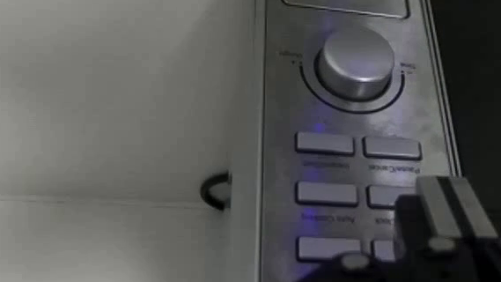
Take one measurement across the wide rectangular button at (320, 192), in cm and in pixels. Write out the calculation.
True size ≈ 2.2 cm
Endpoints: (296, 192), (356, 194)
Apparent size = √((356 − 296)² + (194 − 192)²) = 60 px
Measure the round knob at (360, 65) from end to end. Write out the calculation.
True size ≈ 2.9 cm
Endpoints: (322, 51), (390, 76)
Apparent size = √((390 − 322)² + (76 − 51)²) = 72 px
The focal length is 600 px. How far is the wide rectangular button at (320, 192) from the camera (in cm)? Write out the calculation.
Depth = focal length × true size ÷ apparent size = 600 × 2.2 ÷ 60 = 22.0 cm
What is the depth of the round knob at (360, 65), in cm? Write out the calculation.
Depth = focal length × true size ÷ apparent size = 600 × 2.9 ÷ 72 = 24.2 cm
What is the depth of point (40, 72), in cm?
37.4
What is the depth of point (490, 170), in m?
0.24
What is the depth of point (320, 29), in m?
0.26
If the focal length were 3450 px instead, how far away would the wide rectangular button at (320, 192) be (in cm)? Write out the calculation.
Depth = focal length × true size ÷ apparent size = 3450 × 2.2 ÷ 60 = 126.5 cm
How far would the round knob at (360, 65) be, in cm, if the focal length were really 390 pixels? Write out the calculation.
Depth = focal length × true size ÷ apparent size = 390 × 2.9 ÷ 72 = 15.7 cm
